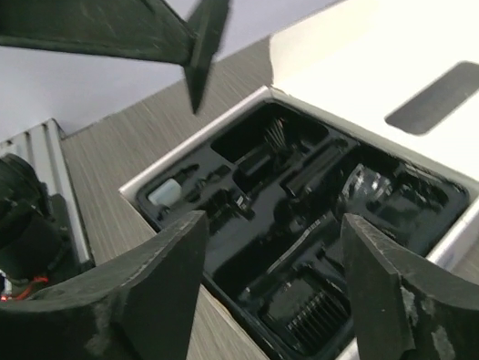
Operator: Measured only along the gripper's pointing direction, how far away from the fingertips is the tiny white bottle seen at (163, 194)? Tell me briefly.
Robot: 0.152 m more.
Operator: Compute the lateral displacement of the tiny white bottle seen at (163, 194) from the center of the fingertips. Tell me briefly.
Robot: Maybe 0.109 m to the left.
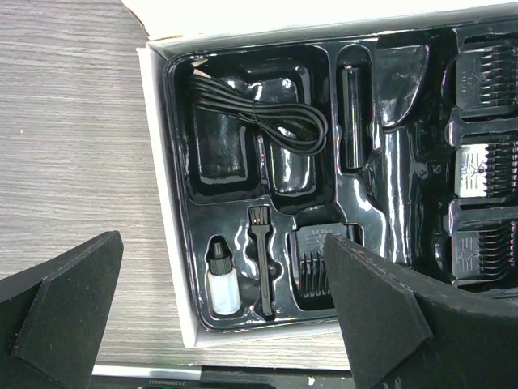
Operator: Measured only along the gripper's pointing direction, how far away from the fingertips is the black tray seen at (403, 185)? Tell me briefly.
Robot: 0.091 m more.
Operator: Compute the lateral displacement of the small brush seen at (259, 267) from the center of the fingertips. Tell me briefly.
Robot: Maybe 0.025 m to the right.
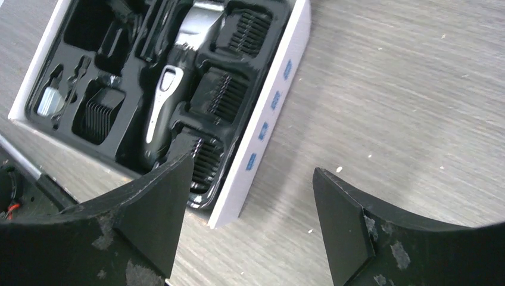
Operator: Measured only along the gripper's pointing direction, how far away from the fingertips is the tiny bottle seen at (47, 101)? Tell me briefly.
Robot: 0.129 m more.
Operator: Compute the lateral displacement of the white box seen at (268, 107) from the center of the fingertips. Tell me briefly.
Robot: Maybe 0.015 m to the right.
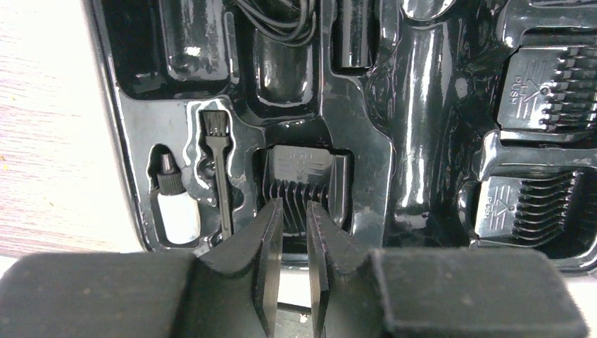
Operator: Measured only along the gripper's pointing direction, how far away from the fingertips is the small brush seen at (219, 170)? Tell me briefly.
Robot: 0.021 m more.
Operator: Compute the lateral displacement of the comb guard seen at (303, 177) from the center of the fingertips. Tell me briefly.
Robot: Maybe 0.006 m to the right.
